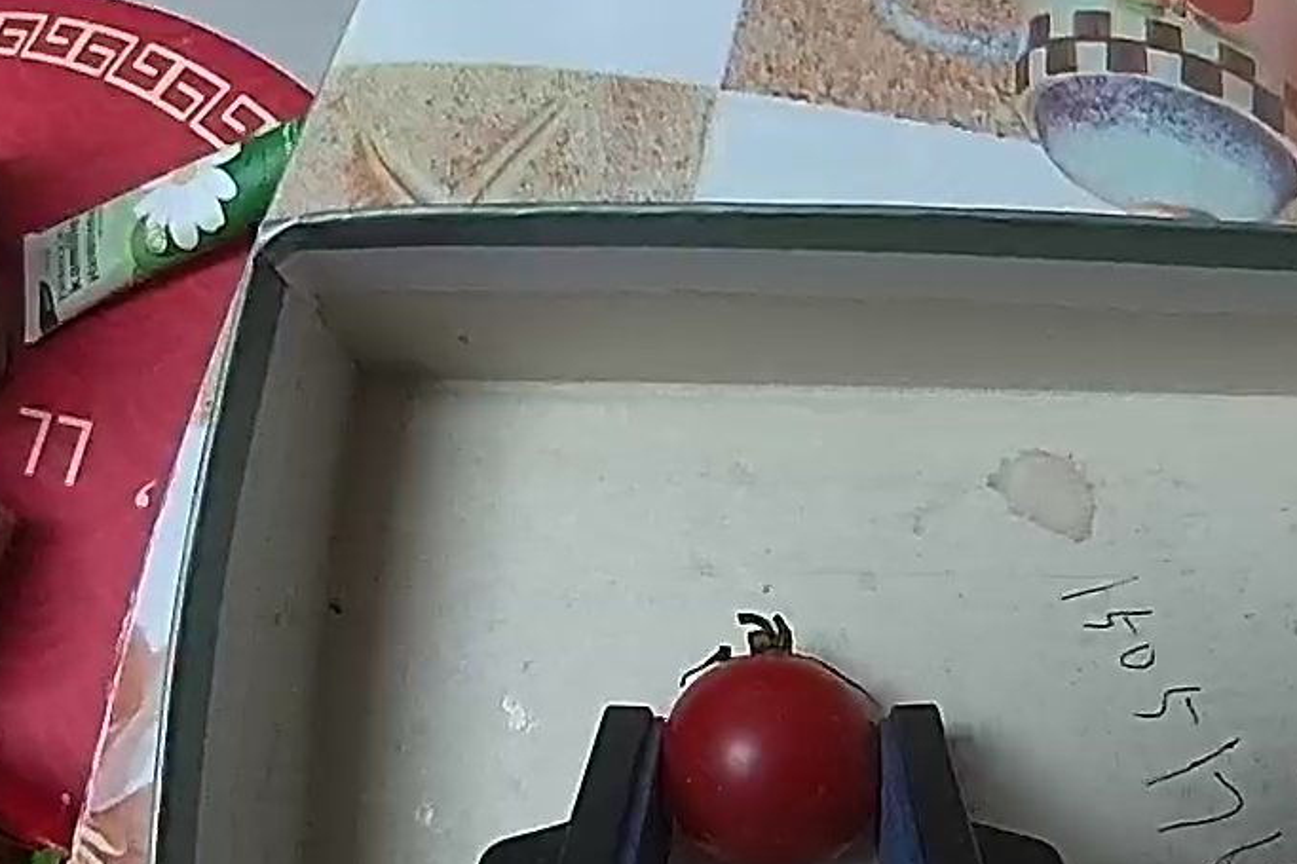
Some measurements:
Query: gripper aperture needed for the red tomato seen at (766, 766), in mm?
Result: approx. 23 millimetres
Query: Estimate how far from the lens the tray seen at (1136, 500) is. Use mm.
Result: approx. 140 millimetres
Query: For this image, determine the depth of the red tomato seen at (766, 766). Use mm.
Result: approx. 108 millimetres
